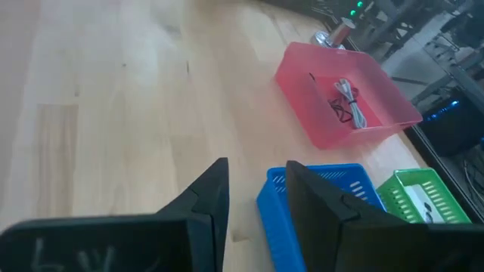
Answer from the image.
Question: Going 0.3 metres along the direction the fingers point: short of the blue bin seen at [346, 176] still?
Answer: No

Question: Estimate depth: the pink bin seen at [311, 60]. Round it.
Answer: 0.48 metres

Question: Operator check: the blue bin seen at [346, 176] left or right of TCP?
Answer: Right

Question: What is the two-direction offset between the gripper axis and the pink bin seen at [311, 60]? Round it.
Answer: Right 0.12 metres, then up 0.02 metres

